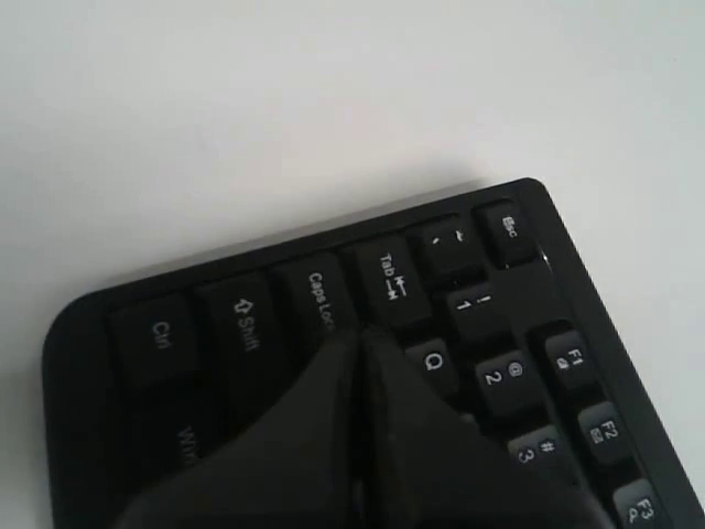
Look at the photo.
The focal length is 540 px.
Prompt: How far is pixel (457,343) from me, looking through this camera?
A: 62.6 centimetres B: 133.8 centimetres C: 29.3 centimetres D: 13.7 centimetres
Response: D

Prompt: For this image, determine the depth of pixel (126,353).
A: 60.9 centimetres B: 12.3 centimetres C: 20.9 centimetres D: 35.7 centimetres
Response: B

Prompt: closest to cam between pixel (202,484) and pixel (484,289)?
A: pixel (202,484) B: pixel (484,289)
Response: A

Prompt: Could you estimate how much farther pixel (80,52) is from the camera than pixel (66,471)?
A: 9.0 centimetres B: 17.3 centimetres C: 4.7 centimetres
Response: C

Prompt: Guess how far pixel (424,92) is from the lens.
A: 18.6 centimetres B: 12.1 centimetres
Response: A

